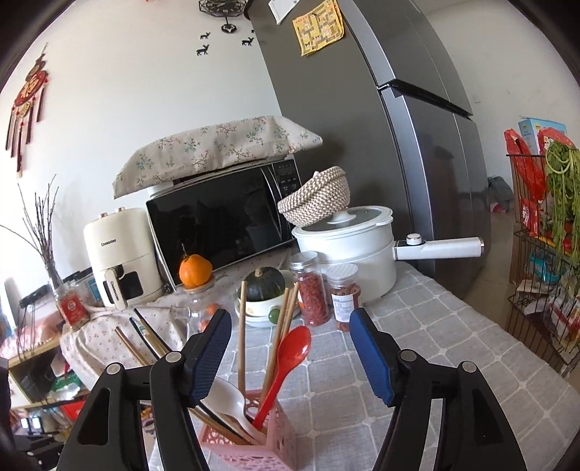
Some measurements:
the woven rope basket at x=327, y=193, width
Around 8.3 cm.
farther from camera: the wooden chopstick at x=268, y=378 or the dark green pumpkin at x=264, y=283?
The dark green pumpkin.
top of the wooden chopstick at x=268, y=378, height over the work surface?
Around 17.4 cm.
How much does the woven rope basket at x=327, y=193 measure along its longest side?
Around 16.2 cm.
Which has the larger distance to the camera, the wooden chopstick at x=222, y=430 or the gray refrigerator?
The gray refrigerator.
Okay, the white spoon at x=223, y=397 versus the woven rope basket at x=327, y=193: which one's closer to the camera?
The white spoon.
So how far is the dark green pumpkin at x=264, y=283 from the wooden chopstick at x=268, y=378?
Around 30.2 cm.
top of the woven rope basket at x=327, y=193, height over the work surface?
Around 27.7 cm.
